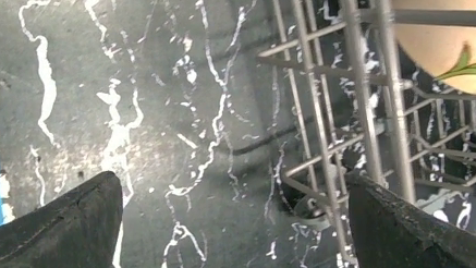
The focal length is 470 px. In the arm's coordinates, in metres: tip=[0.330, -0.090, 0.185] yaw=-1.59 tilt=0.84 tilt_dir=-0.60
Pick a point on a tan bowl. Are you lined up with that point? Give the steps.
Tan bowl: pixel (449, 47)
Where the gripper would land if it went straight down: (92, 105)
Error right in the picture: about 0.194 m
Error up in the picture: about 0.036 m
Picture right, in the arm's axes = (cos(yaw), sin(yaw)) = (cos(-1.59), sin(-1.59)) = (-0.019, -1.000)
Picture up, in the arm's axes = (-sin(yaw), cos(yaw)) = (1.000, -0.019)
Move = error right * picture right + error up * picture up = 0.194 * (-0.019, -1.000) + 0.036 * (1.000, -0.019) = (0.032, -0.195) m
Target = tip + move = (0.330, -0.090) + (0.032, -0.195) = (0.362, -0.285) m
Length of the move = sqrt(0.032^2 + (-0.195)^2) = 0.198 m
Lined up (within 0.02 m)? 0.198 >= 0.02, so no
